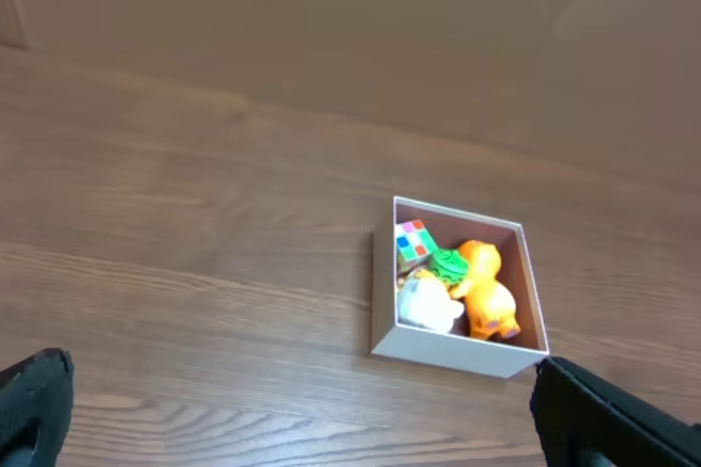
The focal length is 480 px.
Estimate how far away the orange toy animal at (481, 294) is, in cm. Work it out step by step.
Real span ≈ 12.9 cm
Edges: (465, 243), (494, 332)
Span in pixels = √((494 - 465)² + (332 - 243)²) = 94 px
Distance from the camera = focal length × real span / span in pixels = 480 × 12.9 / 94 = 65.9 cm
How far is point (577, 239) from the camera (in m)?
0.80
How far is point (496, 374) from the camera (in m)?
0.60
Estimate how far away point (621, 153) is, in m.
0.91
